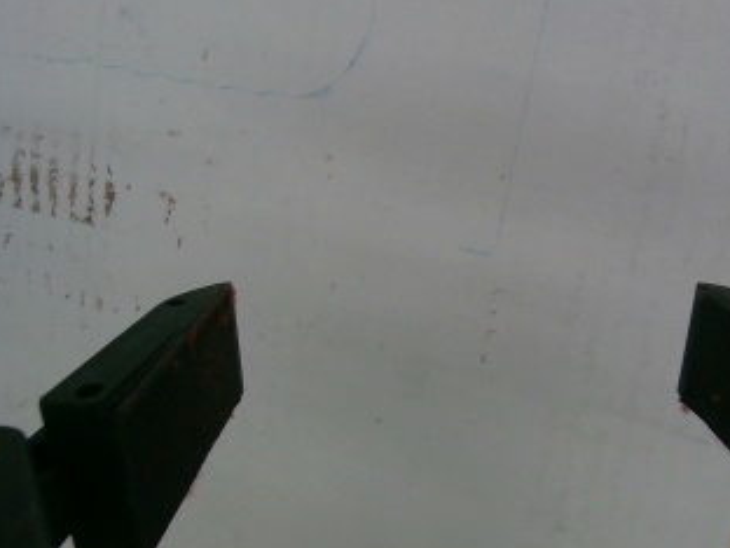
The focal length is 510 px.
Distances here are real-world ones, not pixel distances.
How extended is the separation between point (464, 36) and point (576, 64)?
51mm

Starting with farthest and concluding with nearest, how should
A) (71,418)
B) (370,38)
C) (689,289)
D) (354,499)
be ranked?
(354,499), (370,38), (689,289), (71,418)

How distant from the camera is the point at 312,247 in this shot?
0.25m

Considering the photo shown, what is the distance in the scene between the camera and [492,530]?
0.799 ft

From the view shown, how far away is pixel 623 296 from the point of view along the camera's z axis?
21.7 centimetres

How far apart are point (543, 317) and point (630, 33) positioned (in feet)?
0.42

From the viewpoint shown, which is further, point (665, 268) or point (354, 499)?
point (354, 499)

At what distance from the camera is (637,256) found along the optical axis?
214 millimetres

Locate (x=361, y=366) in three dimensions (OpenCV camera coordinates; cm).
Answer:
(-0.1, 4.6, 25.3)

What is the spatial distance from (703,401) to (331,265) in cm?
18.8

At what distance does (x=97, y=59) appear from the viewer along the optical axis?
0.28 m

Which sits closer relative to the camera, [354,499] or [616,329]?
[616,329]

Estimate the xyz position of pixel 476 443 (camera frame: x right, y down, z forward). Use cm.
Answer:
(5.4, 8.2, 24.2)

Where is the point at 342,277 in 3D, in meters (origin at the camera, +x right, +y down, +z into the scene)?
(-0.010, 0.002, 0.251)

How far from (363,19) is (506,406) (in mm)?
192

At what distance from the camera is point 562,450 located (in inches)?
9.09

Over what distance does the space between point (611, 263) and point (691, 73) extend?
0.279 feet

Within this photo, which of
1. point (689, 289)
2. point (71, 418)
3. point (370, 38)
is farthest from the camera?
point (370, 38)

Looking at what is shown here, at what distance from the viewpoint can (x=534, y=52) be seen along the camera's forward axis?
21.6 cm

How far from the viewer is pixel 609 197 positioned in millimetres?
215

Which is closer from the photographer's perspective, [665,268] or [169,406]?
[169,406]

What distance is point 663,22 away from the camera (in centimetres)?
20.1

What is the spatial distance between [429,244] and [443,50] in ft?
0.29
